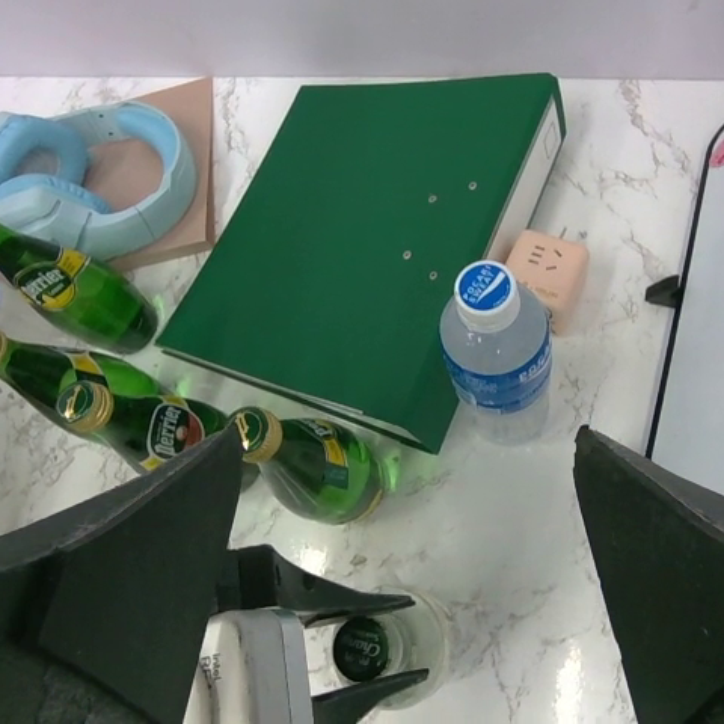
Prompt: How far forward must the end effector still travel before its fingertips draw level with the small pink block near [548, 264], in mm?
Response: 262 millimeters.

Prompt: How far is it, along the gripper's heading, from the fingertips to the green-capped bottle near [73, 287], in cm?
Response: 26.7 centimeters.

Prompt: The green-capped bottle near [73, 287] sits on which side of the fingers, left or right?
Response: Left.

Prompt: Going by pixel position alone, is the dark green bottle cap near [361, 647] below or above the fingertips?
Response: Below.

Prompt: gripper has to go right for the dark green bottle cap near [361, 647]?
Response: No.

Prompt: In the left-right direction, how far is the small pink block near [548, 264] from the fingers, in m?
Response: Right by 0.105 meters.

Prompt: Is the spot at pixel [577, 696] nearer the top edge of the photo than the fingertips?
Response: No.

